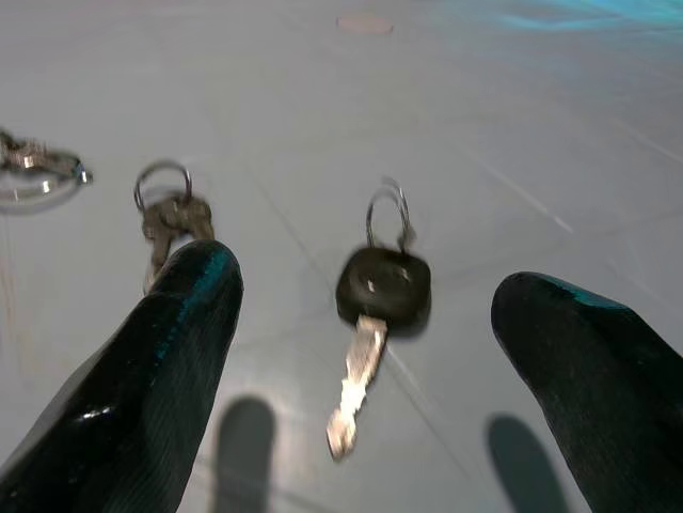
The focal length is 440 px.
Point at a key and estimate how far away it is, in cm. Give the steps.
Location: (385, 283)
Edges: (343, 319), (423, 324)
Size in pixels = √((423 - 343)² + (324 - 319)²) = 80 px
Actual size ≈ 3.1 cm
Depth = focal length · actual size / size in pixels = 440 · 3.1 / 80 = 17.1 cm
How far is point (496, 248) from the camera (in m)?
0.20
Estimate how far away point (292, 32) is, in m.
0.36
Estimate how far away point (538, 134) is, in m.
0.27
